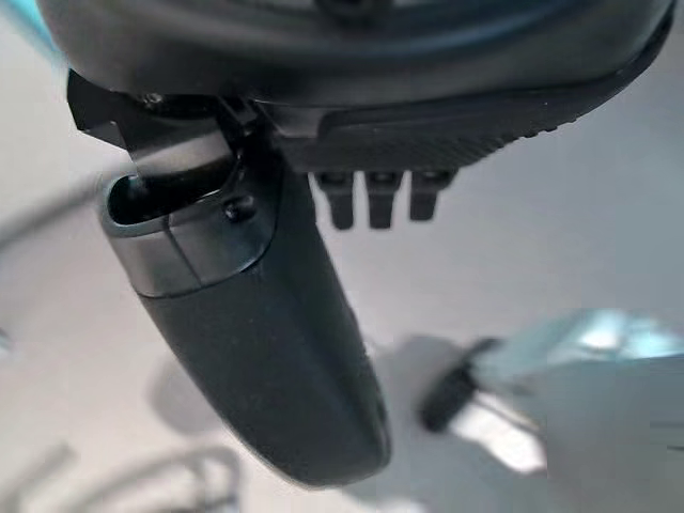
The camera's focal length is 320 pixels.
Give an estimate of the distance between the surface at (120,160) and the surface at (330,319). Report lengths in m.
0.851 metres

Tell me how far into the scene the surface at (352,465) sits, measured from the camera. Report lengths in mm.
98 millimetres

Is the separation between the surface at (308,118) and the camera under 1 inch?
no

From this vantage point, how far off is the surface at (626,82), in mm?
64 millimetres

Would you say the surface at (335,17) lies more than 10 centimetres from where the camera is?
no

